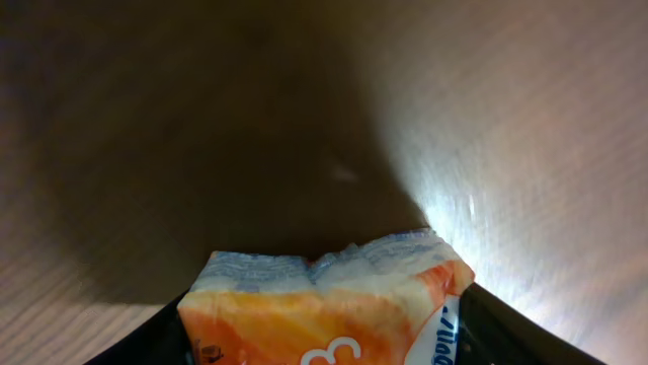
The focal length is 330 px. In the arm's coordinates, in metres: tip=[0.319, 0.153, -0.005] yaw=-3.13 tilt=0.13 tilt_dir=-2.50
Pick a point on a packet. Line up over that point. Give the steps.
Packet: at (358, 308)
Where the gripper would land: (317, 285)
Offset right in the image ≈ 0.006 m
Offset up in the image ≈ 0.016 m (as if seen from straight overhead; perspective puts the point's pixel below the landing spot)
Image right, in the arm's axes = (cos(yaw), sin(yaw)) = (cos(-3.13), sin(-3.13)) = (-1.000, -0.012)
Image up, in the arm's axes = (-sin(yaw), cos(yaw)) = (0.012, -1.000)
Move = offset right × image right + offset up × image up = 0.006 × (-1.000, -0.012) + 0.016 × (0.012, -1.000) = (-0.006, -0.016) m
Goal = tip + move = (0.319, 0.153) + (-0.006, -0.016) = (0.313, 0.137) m
Length of the move = √((-0.006)² + (-0.016)²) = 0.017 m
Already lined up (within 0.02 m)? 0.017 < 0.02, so yes
